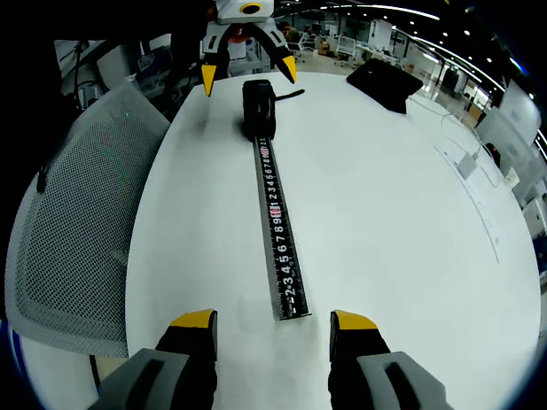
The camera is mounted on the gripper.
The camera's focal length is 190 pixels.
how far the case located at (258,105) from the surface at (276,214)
around 16.3 centimetres
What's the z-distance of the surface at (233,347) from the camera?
around 12.3 centimetres
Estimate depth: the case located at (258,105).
around 24.1 centimetres
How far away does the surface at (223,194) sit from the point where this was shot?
around 21.7 centimetres
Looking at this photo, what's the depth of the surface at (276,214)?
around 18.6 centimetres
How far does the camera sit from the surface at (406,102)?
around 40.8 centimetres
